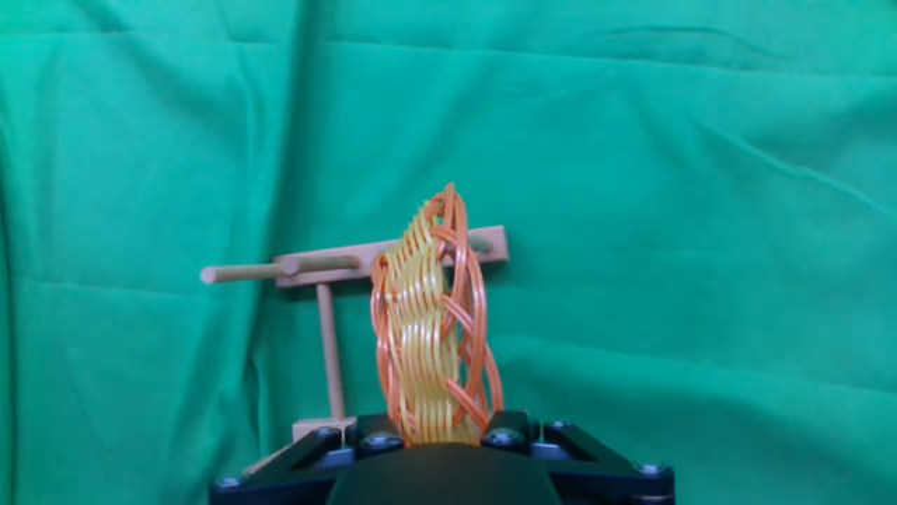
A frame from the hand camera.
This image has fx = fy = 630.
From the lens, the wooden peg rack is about 40.4 cm away.
